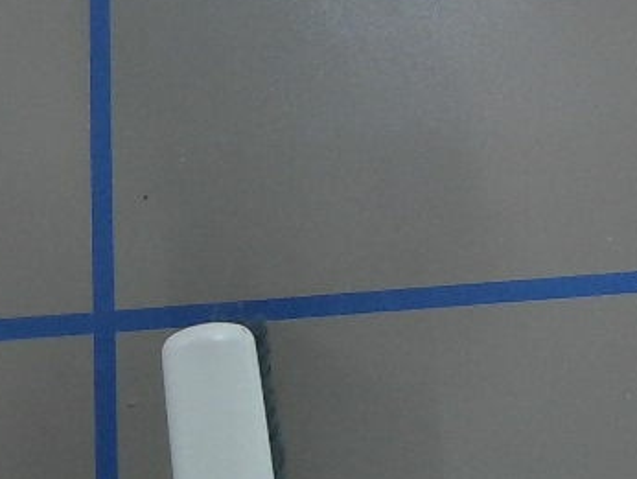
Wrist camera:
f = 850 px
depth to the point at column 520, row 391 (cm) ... 39
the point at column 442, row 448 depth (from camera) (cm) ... 39
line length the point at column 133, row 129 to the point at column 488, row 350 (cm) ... 20
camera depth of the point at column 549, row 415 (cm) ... 39
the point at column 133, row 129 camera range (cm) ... 41
